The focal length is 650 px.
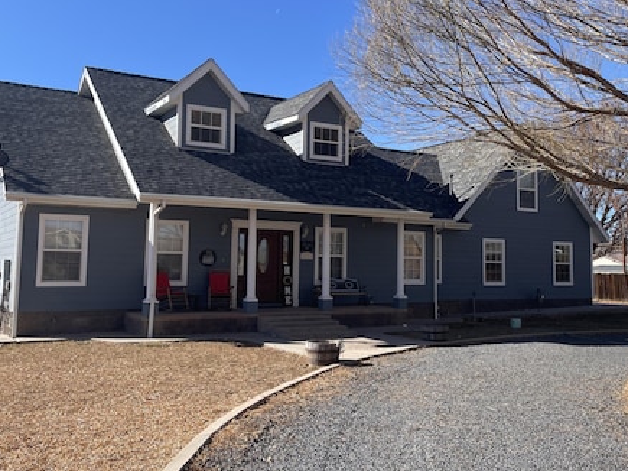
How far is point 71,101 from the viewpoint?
17488 millimetres

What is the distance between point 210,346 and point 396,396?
507 centimetres

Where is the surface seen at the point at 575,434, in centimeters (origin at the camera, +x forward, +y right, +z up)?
(606, 251, -190)

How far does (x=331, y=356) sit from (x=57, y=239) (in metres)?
7.10

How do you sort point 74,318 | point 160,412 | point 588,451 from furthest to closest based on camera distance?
point 74,318, point 160,412, point 588,451

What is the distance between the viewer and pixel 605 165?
7.26 metres

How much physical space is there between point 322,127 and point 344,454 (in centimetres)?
1266

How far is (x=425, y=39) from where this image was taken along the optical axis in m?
7.13

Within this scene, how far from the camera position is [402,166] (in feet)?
64.3

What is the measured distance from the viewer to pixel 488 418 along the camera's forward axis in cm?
667

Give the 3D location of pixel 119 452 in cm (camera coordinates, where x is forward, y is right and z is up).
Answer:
(545, -157, -176)

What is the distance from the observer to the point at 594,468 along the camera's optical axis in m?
5.07

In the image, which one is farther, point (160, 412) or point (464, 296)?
point (464, 296)

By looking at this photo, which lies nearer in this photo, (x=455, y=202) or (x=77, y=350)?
(x=77, y=350)

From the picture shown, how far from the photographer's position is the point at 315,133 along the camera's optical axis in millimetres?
17204

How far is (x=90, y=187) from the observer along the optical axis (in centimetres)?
1390

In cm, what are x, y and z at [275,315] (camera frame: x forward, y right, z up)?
(1433, -84, -175)

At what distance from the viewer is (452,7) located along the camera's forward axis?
664 centimetres

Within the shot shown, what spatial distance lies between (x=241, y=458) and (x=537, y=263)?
1650 centimetres

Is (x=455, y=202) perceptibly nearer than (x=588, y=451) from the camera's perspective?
No

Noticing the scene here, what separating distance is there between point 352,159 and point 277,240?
138 inches

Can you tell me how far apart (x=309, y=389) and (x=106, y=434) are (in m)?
2.82

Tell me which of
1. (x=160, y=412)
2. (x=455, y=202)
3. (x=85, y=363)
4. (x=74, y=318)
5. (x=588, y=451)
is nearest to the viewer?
(x=588, y=451)
